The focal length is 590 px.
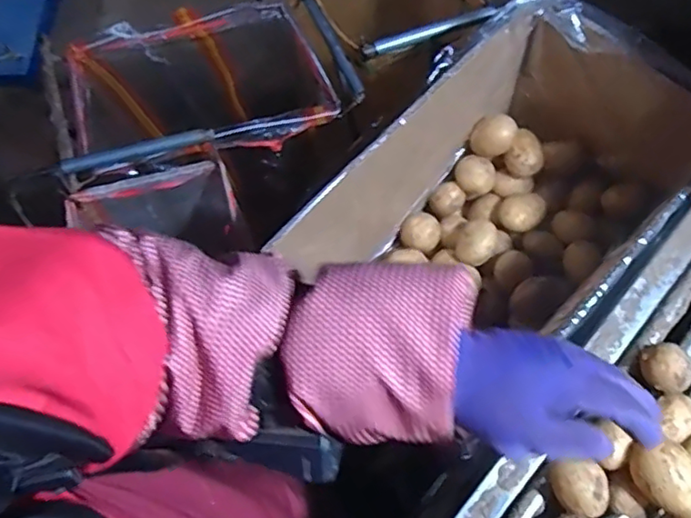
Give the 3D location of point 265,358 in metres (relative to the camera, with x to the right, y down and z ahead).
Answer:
(-0.045, 0.059, 0.351)

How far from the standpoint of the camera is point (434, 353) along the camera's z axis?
1.049 feet

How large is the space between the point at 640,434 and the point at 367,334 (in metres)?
0.185

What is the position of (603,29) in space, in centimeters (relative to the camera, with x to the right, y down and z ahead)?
(26.3, -23.3, 57.1)

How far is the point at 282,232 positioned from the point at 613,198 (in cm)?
41.4

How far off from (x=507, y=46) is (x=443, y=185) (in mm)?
182

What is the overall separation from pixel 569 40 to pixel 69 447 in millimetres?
558

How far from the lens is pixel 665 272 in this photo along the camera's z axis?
18.44 inches

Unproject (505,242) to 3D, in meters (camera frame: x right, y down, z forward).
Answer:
(0.200, -0.021, 0.708)

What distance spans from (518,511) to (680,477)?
0.419ft

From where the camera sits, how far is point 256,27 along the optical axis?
2.587ft

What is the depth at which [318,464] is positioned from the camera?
0.365m

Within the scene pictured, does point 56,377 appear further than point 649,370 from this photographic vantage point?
No

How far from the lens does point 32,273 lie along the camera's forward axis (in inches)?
10.20

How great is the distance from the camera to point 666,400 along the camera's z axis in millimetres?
457

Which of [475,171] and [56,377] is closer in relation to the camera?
[56,377]

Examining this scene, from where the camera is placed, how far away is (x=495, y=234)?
688 mm

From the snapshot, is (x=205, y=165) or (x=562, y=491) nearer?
(x=562, y=491)

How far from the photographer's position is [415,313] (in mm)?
332

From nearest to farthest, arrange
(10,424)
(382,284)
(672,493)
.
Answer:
(10,424)
(382,284)
(672,493)

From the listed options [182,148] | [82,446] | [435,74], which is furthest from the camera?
[182,148]

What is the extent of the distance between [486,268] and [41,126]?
1.233 metres

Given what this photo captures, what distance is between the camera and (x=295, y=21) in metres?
0.753
